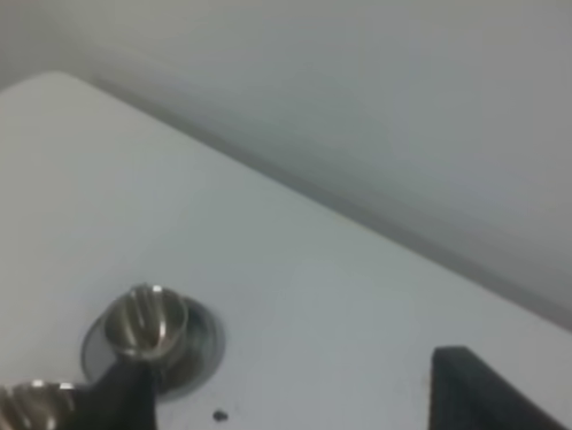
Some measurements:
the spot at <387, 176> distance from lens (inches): 22.9
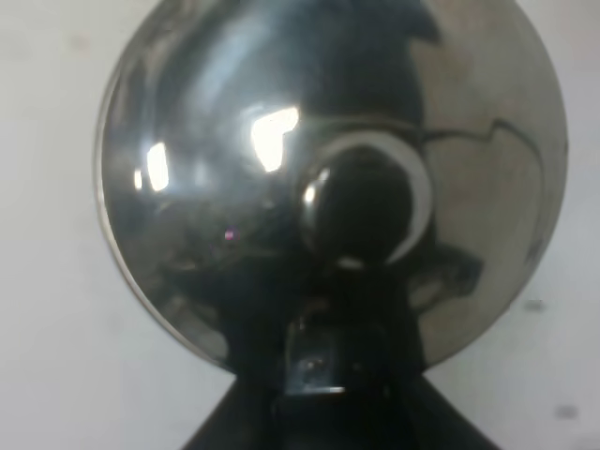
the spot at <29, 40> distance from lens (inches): 10.2
